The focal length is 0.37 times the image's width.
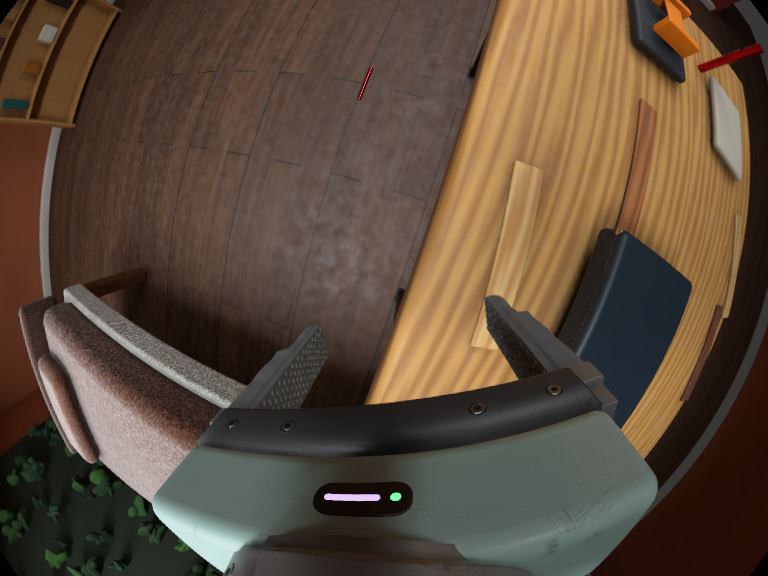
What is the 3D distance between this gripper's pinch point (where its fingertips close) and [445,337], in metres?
0.15

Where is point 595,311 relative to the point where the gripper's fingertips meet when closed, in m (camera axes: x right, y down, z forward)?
(0.203, -0.003, 0.046)

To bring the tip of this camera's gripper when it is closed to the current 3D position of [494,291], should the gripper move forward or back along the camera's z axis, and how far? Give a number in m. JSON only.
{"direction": "forward", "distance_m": 0.113}

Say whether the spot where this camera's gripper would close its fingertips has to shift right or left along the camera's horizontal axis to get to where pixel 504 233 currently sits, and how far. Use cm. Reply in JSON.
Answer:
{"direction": "right", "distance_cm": 11.7}

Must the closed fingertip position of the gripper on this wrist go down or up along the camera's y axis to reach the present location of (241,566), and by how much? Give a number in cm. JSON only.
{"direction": "down", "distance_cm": 1.7}

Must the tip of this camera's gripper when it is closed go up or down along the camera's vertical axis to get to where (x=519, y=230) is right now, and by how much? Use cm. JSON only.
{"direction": "up", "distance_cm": 8.9}

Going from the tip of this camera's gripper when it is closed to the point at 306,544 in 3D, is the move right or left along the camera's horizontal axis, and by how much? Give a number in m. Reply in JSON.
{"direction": "left", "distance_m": 0.025}

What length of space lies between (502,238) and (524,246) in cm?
2.8

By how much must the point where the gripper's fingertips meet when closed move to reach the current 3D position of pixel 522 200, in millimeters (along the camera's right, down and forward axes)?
(137, -122, 86)

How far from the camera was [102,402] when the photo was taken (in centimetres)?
52.9

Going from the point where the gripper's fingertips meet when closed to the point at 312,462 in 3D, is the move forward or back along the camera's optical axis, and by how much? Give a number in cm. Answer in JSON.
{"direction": "back", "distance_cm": 13.1}

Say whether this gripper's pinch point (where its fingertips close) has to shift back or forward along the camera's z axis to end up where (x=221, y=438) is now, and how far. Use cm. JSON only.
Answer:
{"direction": "back", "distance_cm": 12.0}

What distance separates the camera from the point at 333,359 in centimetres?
121.9

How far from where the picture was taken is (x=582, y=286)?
25.9 cm

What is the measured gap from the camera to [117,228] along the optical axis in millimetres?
1150

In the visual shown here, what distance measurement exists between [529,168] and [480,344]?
21.0 centimetres

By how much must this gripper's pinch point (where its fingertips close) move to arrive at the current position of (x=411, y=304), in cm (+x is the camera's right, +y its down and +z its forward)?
(1.8, -0.8, 13.6)

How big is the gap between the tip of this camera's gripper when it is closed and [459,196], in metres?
0.17

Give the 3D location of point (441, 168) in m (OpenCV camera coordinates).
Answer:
(0.219, -0.455, 0.988)

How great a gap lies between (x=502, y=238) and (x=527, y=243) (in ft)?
0.10
